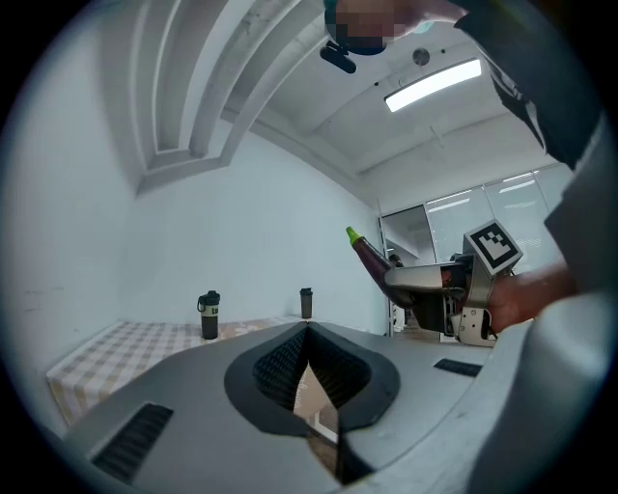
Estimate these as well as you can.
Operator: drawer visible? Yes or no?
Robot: No.
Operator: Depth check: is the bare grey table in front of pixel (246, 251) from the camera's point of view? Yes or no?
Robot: Bare grey table not found.
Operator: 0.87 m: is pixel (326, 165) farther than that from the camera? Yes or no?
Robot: Yes.
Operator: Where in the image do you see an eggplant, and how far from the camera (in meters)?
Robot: (369, 256), 0.21 m
